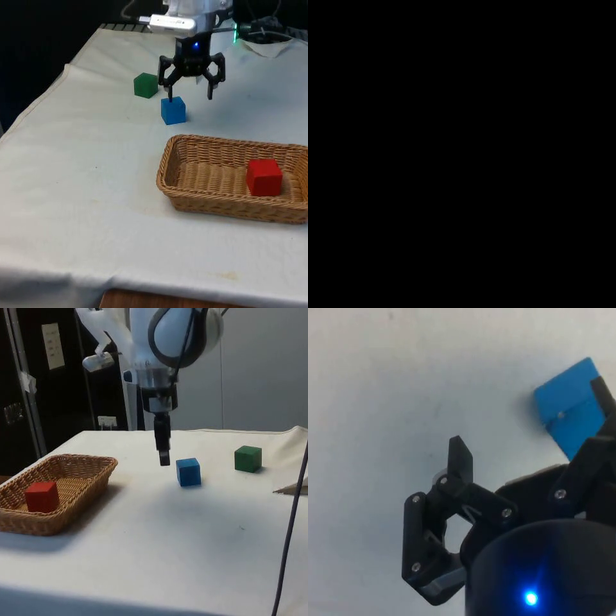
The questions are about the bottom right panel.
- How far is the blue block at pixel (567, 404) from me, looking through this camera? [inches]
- 11.0 in
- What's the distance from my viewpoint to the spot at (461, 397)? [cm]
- 32.6 cm
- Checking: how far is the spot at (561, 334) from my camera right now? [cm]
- 29.2 cm
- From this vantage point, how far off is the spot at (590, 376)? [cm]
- 28.7 cm
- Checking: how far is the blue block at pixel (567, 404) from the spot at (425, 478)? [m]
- 0.163 m
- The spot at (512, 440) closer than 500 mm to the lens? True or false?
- true
